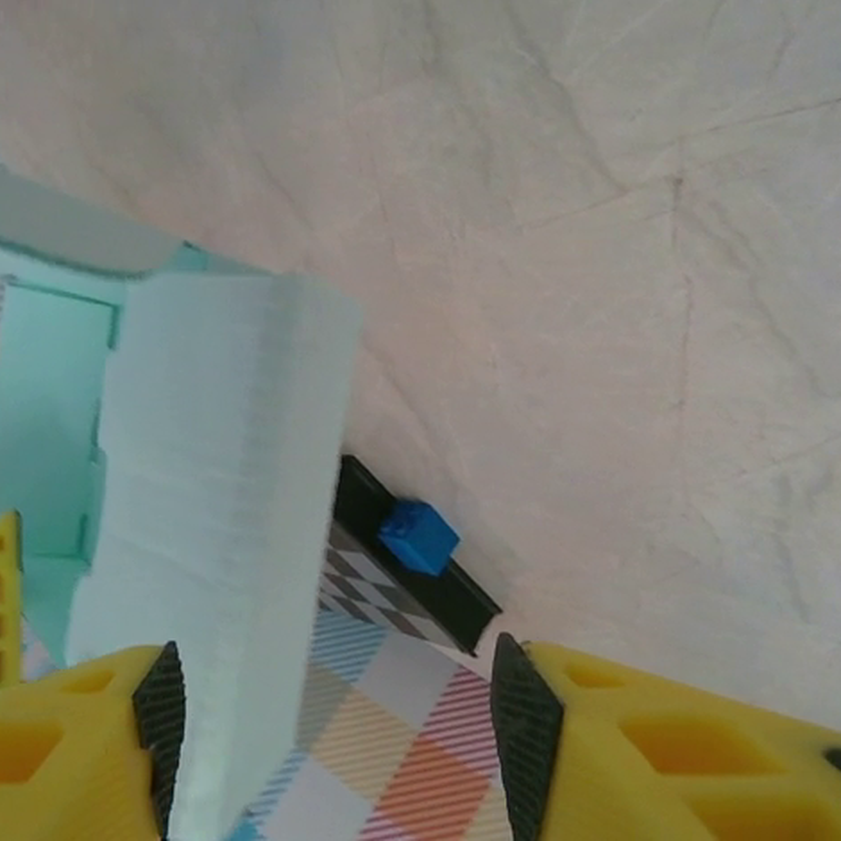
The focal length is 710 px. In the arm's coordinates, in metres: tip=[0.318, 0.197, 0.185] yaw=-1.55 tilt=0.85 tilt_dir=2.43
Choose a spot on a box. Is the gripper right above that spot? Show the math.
Box: pixel (210, 519)
Spot straight below the gripper: (784, 39)
Gap right in the image ≈ -0.043 m
Gap up in the image ≈ -0.037 m
Image right, in the arm's axes = (cos(yaw), sin(yaw)) = (cos(-1.55), sin(-1.55)) = (0.021, -1.000)
Image up, in the arm's axes = (-sin(yaw), cos(yaw)) = (1.000, 0.021)
Move = gap right × image right + gap up × image up = -0.043 × (0.021, -1.000) + (-0.037) × (1.000, 0.021) = (-0.038, 0.042) m
Target = tip + move = (0.318, 0.197) + (-0.038, 0.042) = (0.280, 0.239) m
Distance to move = √((-0.038)² + 0.042²) = 0.057 m
Lined up (within 0.02 m)? 0.057 ≥ 0.02, so no
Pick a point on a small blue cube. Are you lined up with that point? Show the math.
Small blue cube: pixel (417, 535)
Spot straight below the gripper: (784, 39)
Gap right in the image ≈ -0.045 m
Gap up in the image ≈ -0.349 m
Image right, in the arm's axes = (cos(yaw), sin(yaw)) = (cos(-1.55), sin(-1.55)) = (0.021, -1.000)
Image up, in the arm's axes = (-sin(yaw), cos(yaw)) = (1.000, 0.021)
Move = gap right × image right + gap up × image up = -0.045 × (0.021, -1.000) + (-0.349) × (1.000, 0.021) = (-0.350, 0.038) m
Target = tip + move = (0.318, 0.197) + (-0.350, 0.038) = (-0.032, 0.235) m
Distance to move = √((-0.350)² + 0.038²) = 0.352 m
Lined up (within 0.02 m)? 0.352 ≥ 0.02, so no
